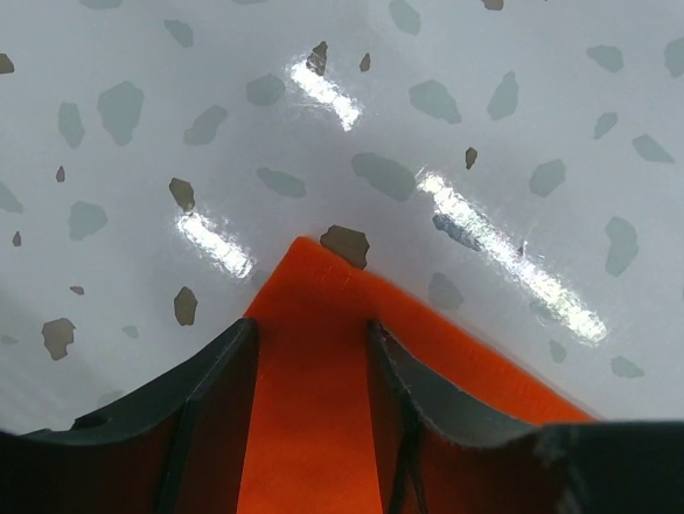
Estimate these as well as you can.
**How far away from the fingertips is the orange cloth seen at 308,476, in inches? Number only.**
2.3

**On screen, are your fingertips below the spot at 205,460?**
no

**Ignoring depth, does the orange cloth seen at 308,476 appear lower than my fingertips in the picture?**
yes

